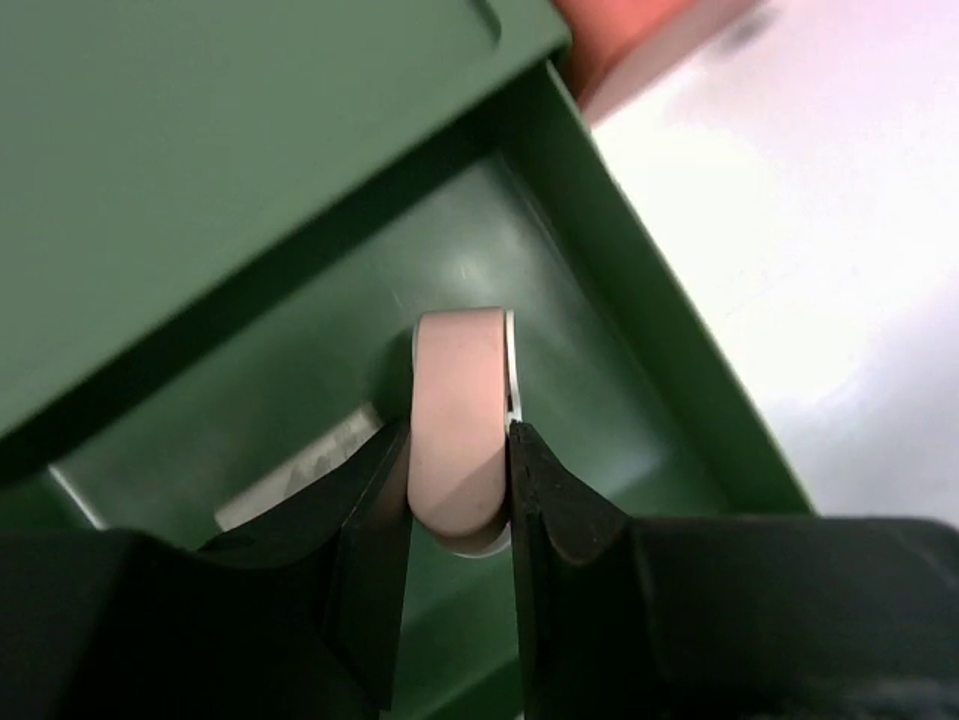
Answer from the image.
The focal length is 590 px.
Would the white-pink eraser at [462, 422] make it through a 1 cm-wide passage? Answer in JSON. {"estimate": false}
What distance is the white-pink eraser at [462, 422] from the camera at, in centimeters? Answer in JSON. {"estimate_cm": 13.3}
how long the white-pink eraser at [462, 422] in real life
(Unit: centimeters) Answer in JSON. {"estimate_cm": 5.9}
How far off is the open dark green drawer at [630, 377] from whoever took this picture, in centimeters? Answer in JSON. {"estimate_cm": 19.9}
